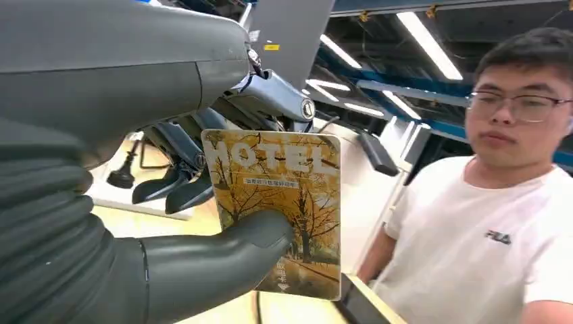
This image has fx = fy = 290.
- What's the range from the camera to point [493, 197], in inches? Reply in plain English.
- The distance from the camera to point [493, 197] is 21.8 inches.
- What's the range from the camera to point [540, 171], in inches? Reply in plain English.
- The distance from the camera to point [540, 171] is 21.0 inches.
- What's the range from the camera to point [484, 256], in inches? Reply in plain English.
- The distance from the camera to point [484, 256] is 20.5 inches.
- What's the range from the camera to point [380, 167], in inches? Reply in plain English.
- The distance from the camera to point [380, 167] is 18.0 inches.
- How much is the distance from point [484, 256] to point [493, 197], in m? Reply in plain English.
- Point [493, 197] lies at a distance from point [484, 256] of about 0.115 meters.
